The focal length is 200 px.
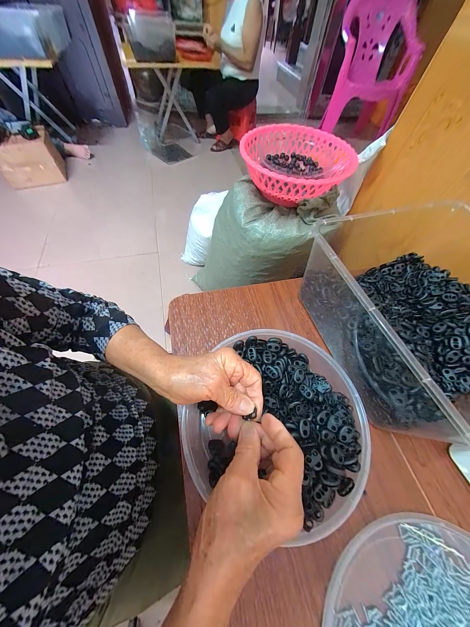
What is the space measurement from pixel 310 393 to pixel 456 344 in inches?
10.27

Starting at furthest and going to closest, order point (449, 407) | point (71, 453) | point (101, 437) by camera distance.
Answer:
point (101, 437)
point (71, 453)
point (449, 407)

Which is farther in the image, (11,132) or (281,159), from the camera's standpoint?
(11,132)

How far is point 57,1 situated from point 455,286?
2698 millimetres

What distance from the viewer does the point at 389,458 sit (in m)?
0.272

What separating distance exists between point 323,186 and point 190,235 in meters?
0.654

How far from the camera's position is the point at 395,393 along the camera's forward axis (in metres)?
0.239

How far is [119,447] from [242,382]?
0.181 metres

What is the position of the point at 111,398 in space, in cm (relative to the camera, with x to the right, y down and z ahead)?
(-17.5, 12.1, 28.9)

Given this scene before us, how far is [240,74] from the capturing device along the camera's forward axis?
1.527 m

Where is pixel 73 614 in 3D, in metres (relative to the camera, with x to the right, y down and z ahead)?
(-0.165, 0.306, 0.207)

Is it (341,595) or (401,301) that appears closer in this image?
(341,595)

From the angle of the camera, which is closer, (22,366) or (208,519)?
(208,519)

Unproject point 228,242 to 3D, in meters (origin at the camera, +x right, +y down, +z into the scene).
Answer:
(-0.020, -0.224, 0.643)

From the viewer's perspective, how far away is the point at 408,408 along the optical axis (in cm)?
25.6

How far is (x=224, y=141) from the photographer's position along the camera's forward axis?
5.942ft

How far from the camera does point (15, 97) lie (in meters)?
1.386

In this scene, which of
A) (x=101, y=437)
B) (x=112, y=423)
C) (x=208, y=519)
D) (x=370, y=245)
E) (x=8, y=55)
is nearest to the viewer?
(x=208, y=519)

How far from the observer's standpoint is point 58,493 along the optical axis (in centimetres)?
17.9

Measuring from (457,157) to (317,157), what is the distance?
1.174ft

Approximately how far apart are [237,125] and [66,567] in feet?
8.992

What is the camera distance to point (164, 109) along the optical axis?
5.872ft

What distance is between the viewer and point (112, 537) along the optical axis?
0.751ft
